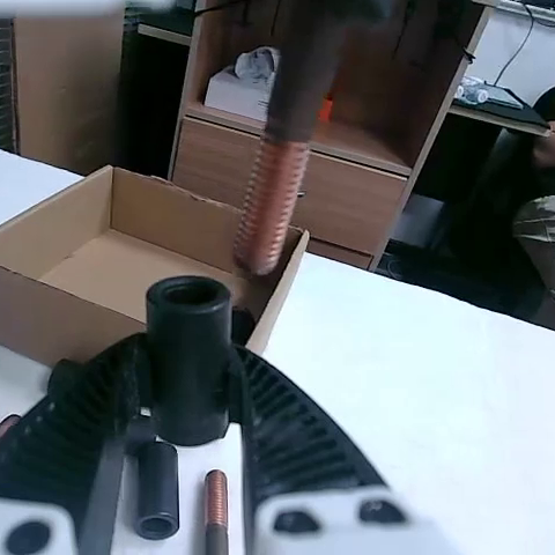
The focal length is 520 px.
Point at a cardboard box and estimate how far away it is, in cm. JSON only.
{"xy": [32, 309], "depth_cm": 25.5}
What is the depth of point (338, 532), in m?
0.073
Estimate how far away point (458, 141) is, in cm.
166.7
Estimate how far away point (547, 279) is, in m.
1.221
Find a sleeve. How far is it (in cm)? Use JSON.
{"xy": [190, 359], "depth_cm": 11.8}
